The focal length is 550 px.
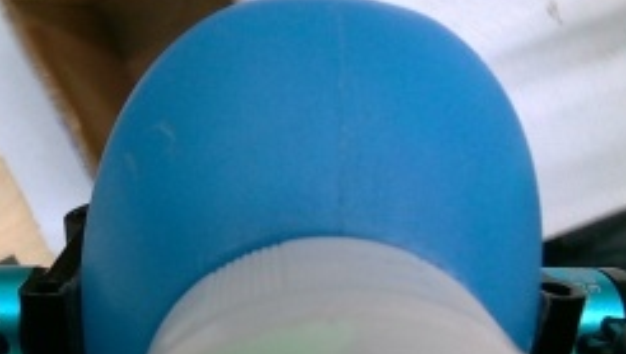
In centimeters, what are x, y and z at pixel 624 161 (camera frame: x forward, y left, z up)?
(45.5, -23.0, 1.0)

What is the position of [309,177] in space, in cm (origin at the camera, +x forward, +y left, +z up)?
(8.3, 0.1, 0.0)

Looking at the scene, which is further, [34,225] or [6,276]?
[34,225]

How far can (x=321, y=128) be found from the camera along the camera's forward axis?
0.281 ft

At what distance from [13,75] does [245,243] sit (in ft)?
1.314

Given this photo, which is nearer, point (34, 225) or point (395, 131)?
point (395, 131)

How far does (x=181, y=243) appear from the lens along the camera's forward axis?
8.2 centimetres

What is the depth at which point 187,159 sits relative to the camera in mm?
85

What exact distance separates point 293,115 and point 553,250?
0.618 metres

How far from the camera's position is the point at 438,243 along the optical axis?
0.086 metres

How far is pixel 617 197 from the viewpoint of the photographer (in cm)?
46.1

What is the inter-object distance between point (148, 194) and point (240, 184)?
1.6cm

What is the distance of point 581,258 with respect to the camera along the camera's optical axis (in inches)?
24.01

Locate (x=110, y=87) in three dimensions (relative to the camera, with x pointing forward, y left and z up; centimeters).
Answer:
(33.4, 12.6, 5.6)

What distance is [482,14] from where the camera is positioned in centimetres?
42.1

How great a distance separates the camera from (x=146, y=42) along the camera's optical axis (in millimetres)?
399

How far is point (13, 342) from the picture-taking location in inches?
3.53

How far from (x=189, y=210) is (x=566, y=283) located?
73mm

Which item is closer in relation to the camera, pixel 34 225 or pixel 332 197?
pixel 332 197
